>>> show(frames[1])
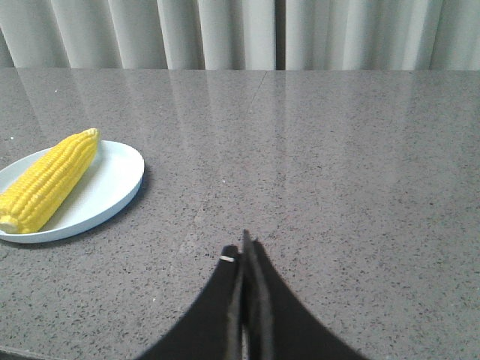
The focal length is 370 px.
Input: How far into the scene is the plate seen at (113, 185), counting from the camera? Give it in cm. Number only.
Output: 44.1
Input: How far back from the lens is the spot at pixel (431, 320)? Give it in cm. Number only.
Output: 27.2
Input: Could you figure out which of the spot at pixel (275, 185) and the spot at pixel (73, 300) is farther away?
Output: spot at pixel (275, 185)
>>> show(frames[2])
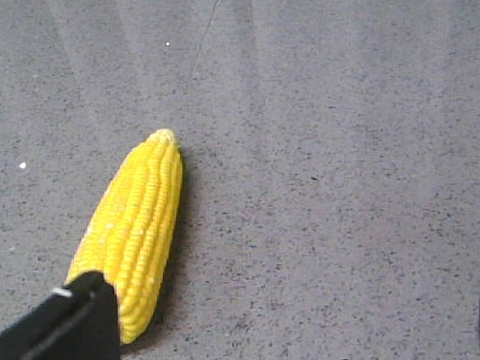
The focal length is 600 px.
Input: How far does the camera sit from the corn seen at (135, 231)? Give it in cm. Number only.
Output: 35.5
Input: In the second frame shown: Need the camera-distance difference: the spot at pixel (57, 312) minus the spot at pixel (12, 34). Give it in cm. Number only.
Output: -58.4
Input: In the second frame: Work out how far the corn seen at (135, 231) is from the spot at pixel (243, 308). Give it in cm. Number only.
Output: 7.8
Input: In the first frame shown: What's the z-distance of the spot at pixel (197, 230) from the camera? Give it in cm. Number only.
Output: 36.8
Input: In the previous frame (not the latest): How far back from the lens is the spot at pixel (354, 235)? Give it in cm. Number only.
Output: 34.9
